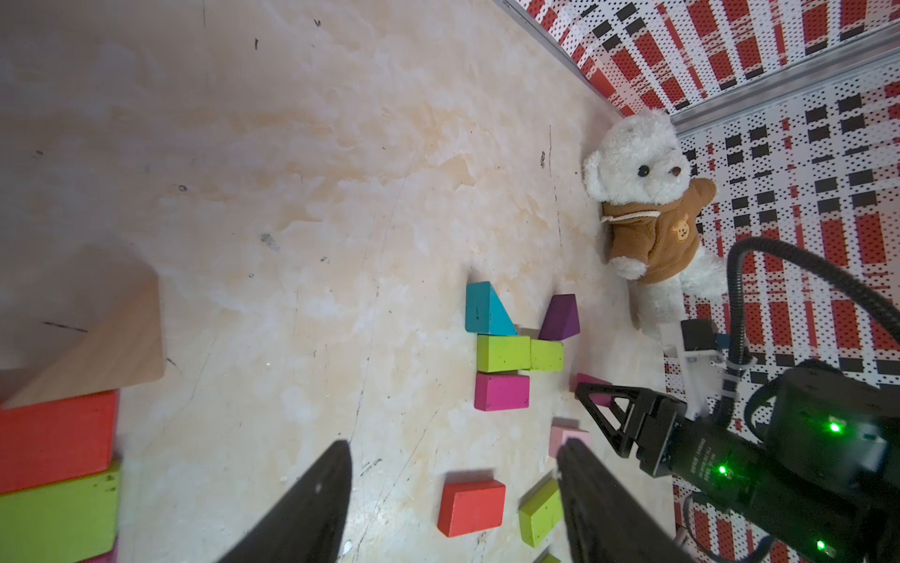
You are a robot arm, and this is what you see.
Question: hmm, the lime brick near (504, 353)... left of my hand or right?
Answer: right

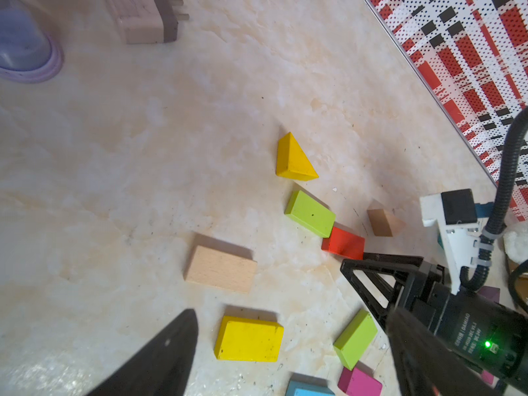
Question: hmm, the yellow brick near (248, 340)... left of my hand or right?
Answer: left

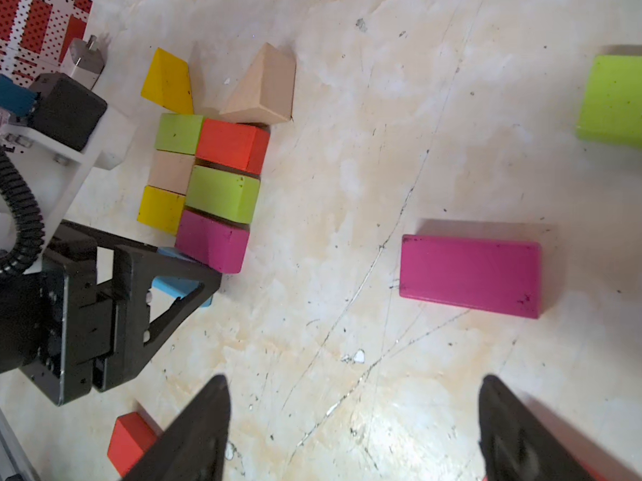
Question: hmm, the magenta block near (479, 274)... left of my hand or right?
Answer: right

